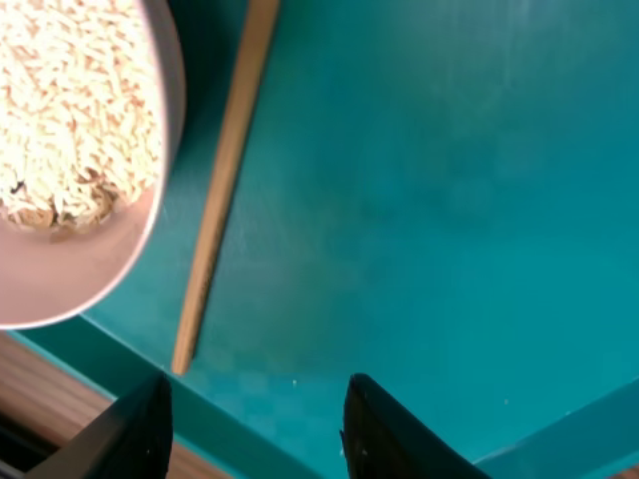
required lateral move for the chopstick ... Left
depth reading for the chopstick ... 16.1 cm
